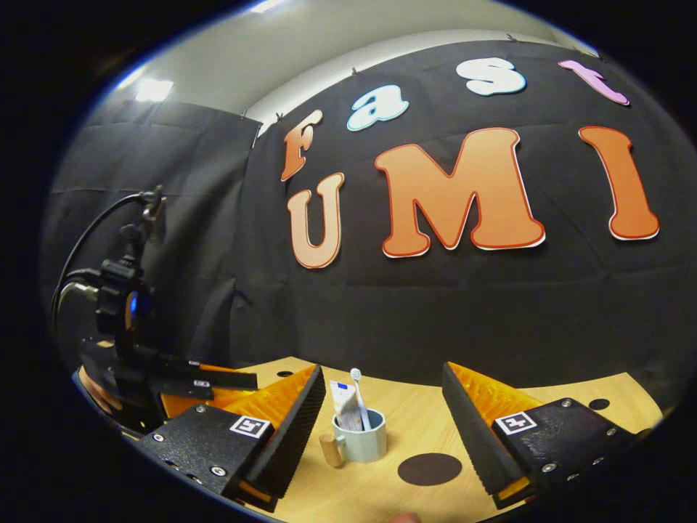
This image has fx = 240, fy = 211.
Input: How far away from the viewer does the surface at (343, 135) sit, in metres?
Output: 0.652 m
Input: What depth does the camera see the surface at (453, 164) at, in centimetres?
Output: 42.3 cm
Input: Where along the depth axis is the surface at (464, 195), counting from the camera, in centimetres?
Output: 41.3 cm
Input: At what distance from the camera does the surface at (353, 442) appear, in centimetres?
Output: 24.4 cm
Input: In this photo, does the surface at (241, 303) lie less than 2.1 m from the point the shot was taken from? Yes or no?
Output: yes
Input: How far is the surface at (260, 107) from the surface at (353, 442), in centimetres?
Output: 168.5 cm
